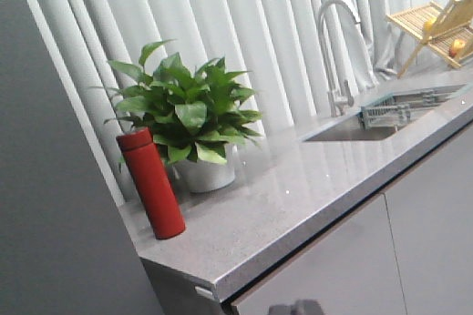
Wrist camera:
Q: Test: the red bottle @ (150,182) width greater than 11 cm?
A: no
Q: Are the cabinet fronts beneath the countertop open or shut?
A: They are shut.
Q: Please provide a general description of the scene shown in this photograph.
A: The photograph shows a tilted view of a grey speckled countertop with a red cylindrical bottle and a leafy green plant in a light-coloured pot near its end. Further along the counter are a sink with a tall metal faucet, a rack, and a wooden stand holding yellowish items. Pale vertical folds resembling curtains or blinds form the background, and light cabinet fronts are visible beneath the counter.
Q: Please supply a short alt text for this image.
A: A red bottle and a potted green plant stand on a grey countertop with a sink.
